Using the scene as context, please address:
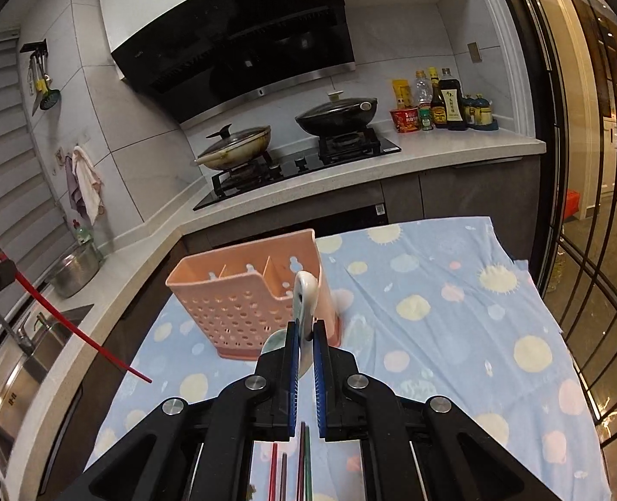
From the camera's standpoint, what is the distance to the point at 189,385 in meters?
0.33

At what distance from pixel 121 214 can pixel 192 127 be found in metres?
0.63

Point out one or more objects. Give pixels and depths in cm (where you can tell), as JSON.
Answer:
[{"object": "white ceramic spoon", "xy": [306, 302]}, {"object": "pink utensil caddy", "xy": [240, 302], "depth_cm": 28.3}]

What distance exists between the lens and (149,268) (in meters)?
0.66

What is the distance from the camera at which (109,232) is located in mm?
868

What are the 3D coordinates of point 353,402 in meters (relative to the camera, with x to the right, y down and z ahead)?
(0.013, 0.044, 0.067)

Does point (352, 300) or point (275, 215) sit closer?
point (352, 300)

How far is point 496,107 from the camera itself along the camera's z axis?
78.6 centimetres

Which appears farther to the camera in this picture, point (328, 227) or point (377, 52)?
point (377, 52)

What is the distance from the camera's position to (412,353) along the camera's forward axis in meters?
0.28

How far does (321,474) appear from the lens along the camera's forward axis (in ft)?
0.62

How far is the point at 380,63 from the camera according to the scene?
99.8 cm

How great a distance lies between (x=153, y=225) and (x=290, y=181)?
1.776 ft

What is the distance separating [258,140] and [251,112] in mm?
350

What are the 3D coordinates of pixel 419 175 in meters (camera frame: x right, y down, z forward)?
(0.326, -0.225, 0.721)

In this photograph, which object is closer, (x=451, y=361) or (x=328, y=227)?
(x=451, y=361)

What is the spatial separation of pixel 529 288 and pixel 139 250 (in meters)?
1.01

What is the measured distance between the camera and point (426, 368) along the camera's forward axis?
0.26 meters
